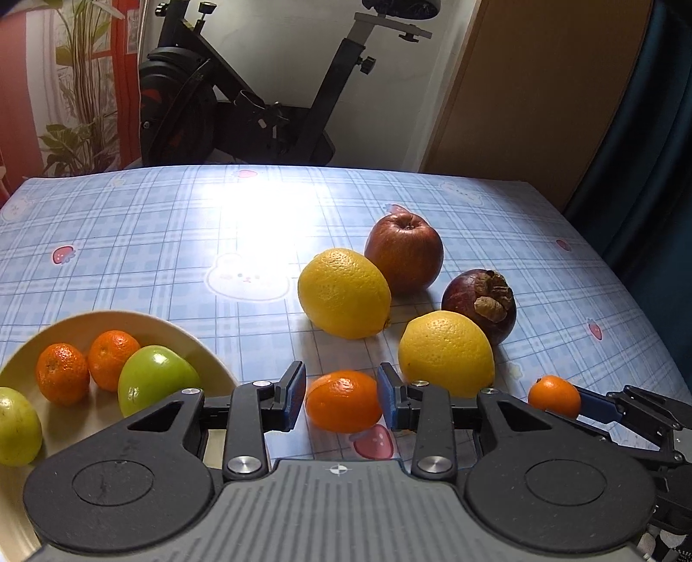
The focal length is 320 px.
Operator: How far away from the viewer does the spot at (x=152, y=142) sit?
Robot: About 0.798 metres.
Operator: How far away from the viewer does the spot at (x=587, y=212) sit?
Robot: About 0.463 metres.
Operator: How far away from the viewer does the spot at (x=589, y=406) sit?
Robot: About 0.153 metres.
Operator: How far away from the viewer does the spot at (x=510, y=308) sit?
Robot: About 0.196 metres.
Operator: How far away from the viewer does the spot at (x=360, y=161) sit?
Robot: About 1.039 metres.
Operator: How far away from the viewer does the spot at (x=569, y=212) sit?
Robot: About 0.492 metres.
